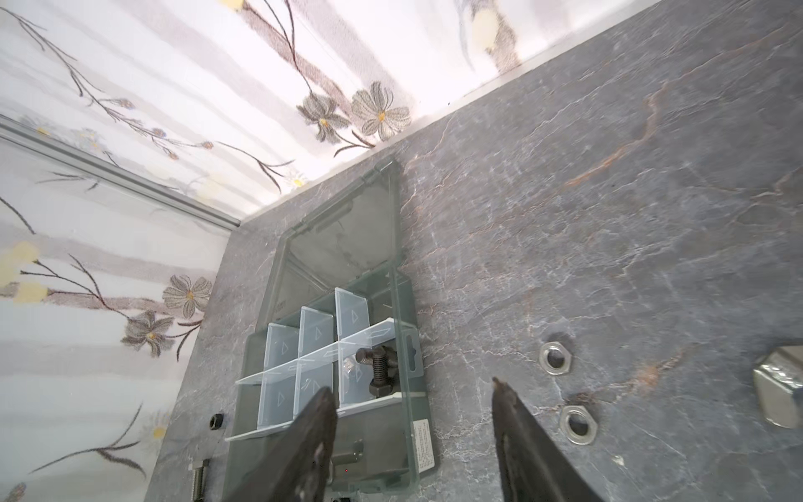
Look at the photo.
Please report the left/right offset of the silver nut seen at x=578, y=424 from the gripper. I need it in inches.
right by 5.1 inches
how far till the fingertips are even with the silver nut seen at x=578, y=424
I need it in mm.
71 millimeters
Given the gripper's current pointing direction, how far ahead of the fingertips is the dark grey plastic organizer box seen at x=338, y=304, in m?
0.211 meters
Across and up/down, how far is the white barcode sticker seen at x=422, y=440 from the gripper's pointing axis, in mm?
right by 11 millimeters, down by 175 millimeters
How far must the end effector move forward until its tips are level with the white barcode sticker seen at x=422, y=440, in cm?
8.9 centimeters
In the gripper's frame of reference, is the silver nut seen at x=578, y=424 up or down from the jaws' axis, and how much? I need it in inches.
down by 5.0 inches
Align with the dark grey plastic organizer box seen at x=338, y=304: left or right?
left
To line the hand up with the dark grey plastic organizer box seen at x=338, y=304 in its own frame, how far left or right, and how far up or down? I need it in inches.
left by 3.3 inches, down by 5.1 inches
